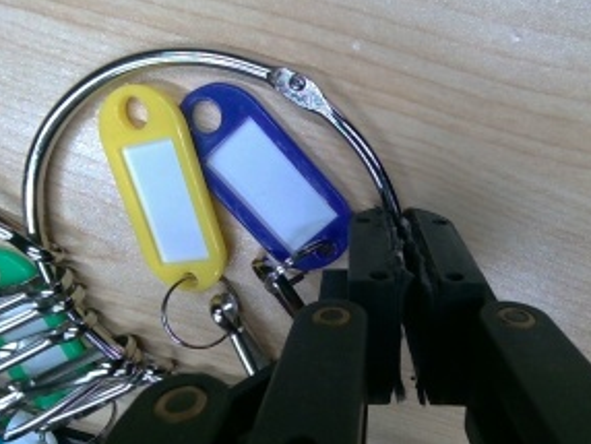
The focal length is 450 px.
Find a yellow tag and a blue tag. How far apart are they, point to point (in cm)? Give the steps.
Yellow tag: pixel (147, 143), depth ≈ 9.6 cm
Blue tag: pixel (269, 184), depth ≈ 10.1 cm
Gap across the image ≈ 2.7 cm
Depth gap = 10.1 - 9.6 = 0.5 cm
Distance = sqrt(gap across the image^2 + depth gap^2) = sqrt(2.7^2 + 0.5^2) = 2.7 cm
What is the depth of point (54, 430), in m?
0.122
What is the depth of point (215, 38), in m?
0.093
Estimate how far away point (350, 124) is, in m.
0.096
